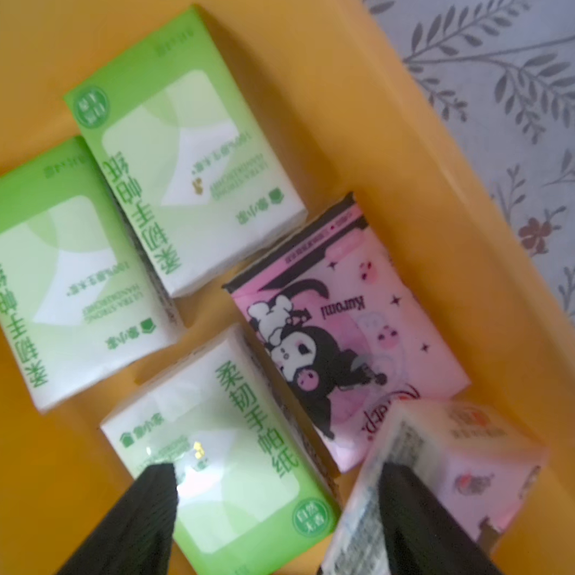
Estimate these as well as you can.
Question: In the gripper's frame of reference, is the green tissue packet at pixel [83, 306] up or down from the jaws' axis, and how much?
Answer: Go 2.8 cm up.

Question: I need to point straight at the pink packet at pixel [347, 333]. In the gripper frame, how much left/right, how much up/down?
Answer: It's 2.2 cm right and 2.1 cm up in the gripper's frame.

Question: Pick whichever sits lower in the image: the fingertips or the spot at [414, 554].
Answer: The spot at [414, 554] is lower in the image.

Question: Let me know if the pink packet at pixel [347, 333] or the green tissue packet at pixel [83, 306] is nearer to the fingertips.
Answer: Looks like the pink packet.

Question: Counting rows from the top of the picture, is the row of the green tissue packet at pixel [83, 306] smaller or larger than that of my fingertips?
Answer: The row number is smaller for the green tissue packet at pixel [83, 306].

